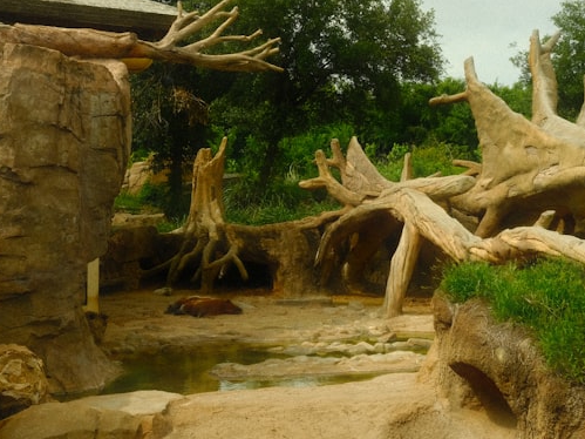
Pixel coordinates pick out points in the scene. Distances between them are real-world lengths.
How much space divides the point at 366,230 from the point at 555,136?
180 inches

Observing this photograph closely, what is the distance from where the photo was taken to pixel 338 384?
8.50 metres

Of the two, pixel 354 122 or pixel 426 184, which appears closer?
pixel 426 184

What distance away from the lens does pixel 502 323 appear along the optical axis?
243 inches

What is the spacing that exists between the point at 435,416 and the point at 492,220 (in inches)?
275

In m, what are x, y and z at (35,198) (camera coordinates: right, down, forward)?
(-2.38, -0.20, 8.19)

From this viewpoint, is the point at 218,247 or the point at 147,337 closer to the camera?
the point at 147,337

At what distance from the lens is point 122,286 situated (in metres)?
16.6

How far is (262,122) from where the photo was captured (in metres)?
22.3

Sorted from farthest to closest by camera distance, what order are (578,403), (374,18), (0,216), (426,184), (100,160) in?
(374,18)
(426,184)
(100,160)
(0,216)
(578,403)

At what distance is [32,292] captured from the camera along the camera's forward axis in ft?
27.3

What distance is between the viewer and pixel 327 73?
2217 cm

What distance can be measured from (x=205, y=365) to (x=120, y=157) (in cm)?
257

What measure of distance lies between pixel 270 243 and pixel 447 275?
30.8ft

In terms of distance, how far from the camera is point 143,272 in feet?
56.0

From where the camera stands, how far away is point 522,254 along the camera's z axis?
340 inches

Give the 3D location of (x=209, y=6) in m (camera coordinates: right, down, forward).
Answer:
(-2.30, -5.90, 23.84)

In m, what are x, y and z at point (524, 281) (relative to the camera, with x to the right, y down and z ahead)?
(1.78, 0.47, 6.58)

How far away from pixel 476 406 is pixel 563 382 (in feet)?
5.52

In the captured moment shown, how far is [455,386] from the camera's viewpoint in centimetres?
703

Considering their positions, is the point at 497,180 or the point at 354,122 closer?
the point at 497,180

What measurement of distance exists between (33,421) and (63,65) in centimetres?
406

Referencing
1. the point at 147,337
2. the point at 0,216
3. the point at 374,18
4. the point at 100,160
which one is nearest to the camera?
the point at 0,216
